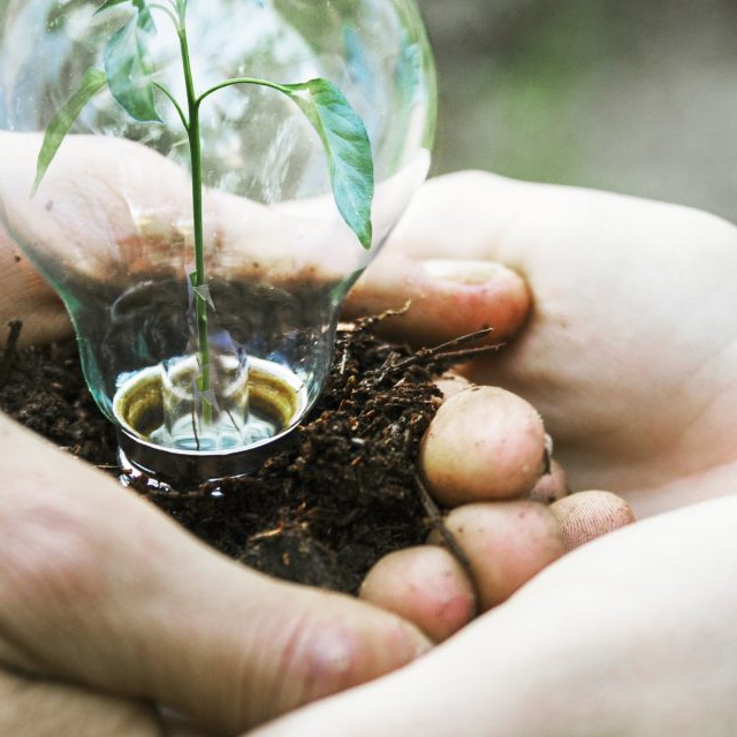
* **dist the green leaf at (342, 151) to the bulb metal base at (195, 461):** 5 centimeters
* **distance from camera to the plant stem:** 28 centimeters
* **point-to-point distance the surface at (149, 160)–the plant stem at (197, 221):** 2 centimeters
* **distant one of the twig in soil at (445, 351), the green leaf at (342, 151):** The twig in soil
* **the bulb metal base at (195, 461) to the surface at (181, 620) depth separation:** 4 centimeters
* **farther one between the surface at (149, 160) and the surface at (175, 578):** The surface at (149, 160)
